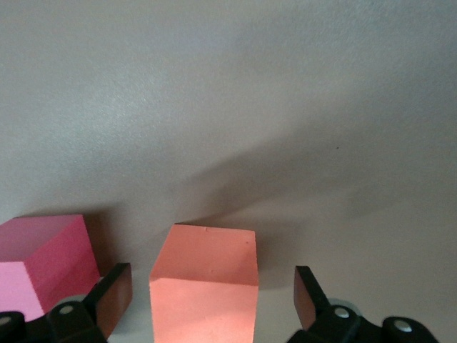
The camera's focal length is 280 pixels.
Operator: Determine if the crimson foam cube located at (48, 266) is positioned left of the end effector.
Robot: yes
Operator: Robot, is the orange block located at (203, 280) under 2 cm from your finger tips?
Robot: yes
